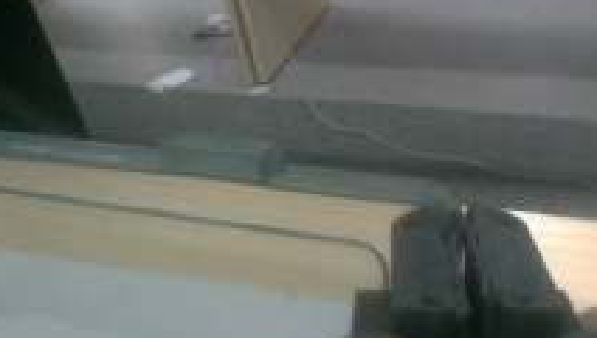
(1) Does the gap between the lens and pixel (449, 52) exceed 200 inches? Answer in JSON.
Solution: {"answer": false}
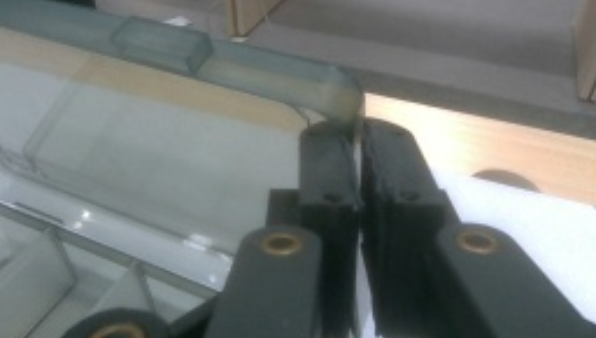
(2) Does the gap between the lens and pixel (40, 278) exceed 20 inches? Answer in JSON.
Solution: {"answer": false}
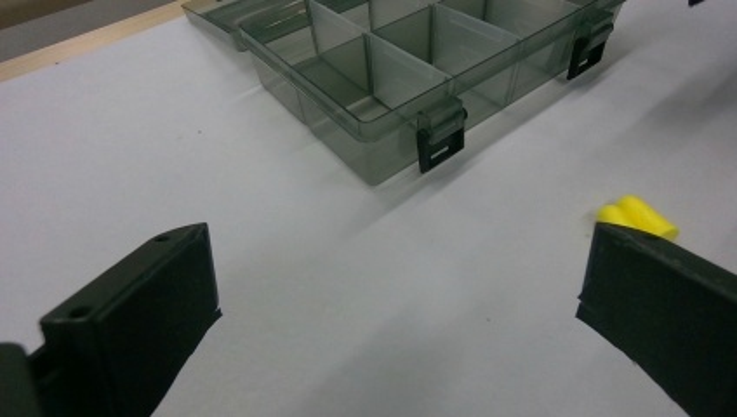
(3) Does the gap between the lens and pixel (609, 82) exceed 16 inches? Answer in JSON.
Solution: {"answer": false}
